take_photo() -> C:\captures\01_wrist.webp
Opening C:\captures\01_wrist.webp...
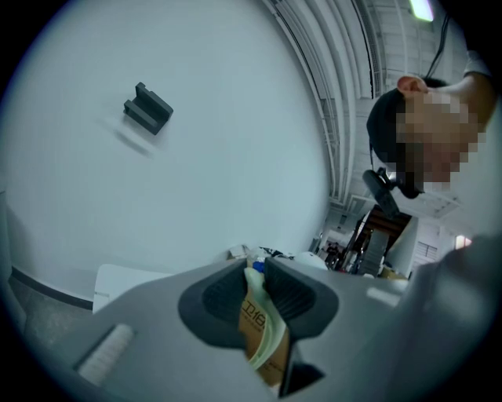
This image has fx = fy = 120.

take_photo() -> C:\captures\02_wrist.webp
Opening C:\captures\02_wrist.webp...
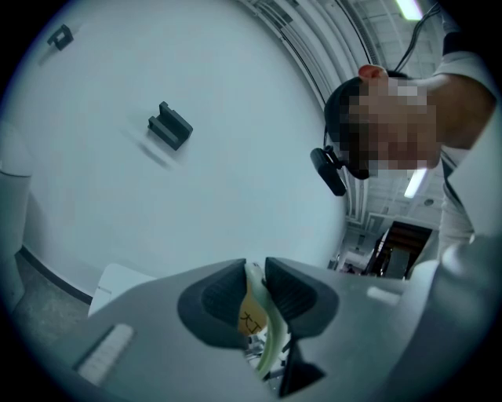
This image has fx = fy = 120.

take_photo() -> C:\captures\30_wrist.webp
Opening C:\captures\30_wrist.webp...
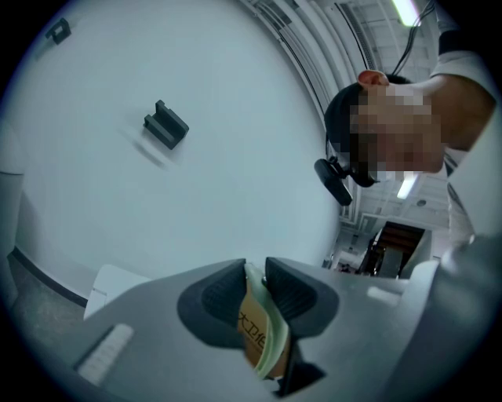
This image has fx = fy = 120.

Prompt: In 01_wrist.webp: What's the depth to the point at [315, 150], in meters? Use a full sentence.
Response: The z-distance from the camera to the point at [315, 150] is 1.56 m.

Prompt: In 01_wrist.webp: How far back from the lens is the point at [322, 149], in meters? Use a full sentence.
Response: As far as I can tell, the point at [322, 149] is 1.86 m from the camera.

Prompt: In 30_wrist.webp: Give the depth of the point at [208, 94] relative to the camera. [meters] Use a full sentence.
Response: Along the camera's viewing axis, the point at [208, 94] is 0.48 m out.

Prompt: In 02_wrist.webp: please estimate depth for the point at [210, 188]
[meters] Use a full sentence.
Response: Looking through the camera, the point at [210, 188] is about 0.57 m away.

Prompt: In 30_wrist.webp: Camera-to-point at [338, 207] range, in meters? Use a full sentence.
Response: The camera sees the point at [338, 207] at a depth of 2.75 m.

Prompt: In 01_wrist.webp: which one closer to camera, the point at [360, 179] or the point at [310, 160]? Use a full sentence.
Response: For the point at [360, 179] versus the point at [310, 160], closer to the camera is the point at [310, 160].

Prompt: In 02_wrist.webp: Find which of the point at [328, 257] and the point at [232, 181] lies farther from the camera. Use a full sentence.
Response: Ranking the point at [328, 257] and the point at [232, 181] by depth, the farther comes out as the point at [328, 257].

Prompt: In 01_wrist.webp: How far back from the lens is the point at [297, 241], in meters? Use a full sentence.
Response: In camera coordinates, the point at [297, 241] has a depth of 1.95 m.

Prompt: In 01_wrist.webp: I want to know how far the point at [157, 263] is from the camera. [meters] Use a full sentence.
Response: The distance from the camera to the point at [157, 263] comes out to 0.47 m.

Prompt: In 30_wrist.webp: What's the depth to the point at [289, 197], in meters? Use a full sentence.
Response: From the lens, the point at [289, 197] is about 1.06 m away.

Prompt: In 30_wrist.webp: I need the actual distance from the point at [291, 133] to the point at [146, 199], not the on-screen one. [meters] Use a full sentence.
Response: The segment joining the point at [291, 133] and the point at [146, 199] has a length of 1.16 m.

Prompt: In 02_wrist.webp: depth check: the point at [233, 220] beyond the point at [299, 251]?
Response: No

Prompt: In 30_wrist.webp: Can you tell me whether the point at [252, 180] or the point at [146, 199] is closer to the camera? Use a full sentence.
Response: Of the point at [252, 180] and the point at [146, 199], the shallower in depth is the point at [146, 199].

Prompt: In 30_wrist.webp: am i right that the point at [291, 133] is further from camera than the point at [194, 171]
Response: Yes

